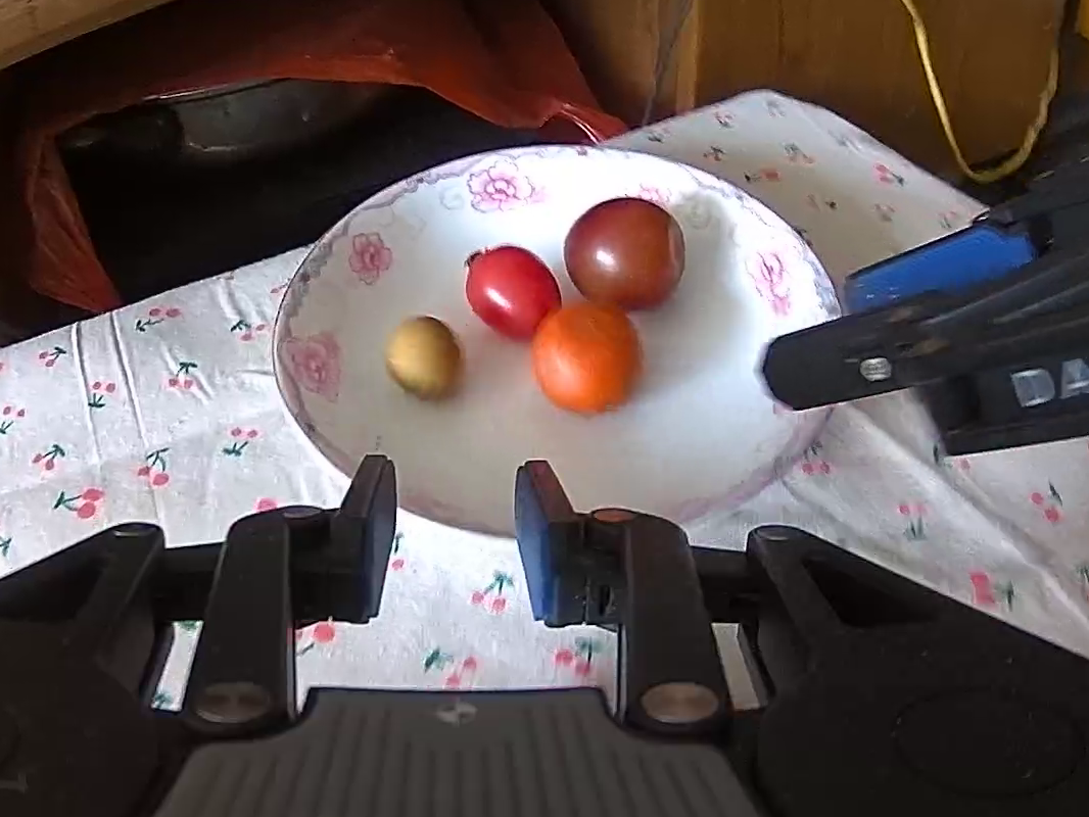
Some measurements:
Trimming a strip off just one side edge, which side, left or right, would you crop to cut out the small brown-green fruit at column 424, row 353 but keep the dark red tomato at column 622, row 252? left
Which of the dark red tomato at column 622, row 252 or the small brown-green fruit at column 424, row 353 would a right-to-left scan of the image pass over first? the dark red tomato
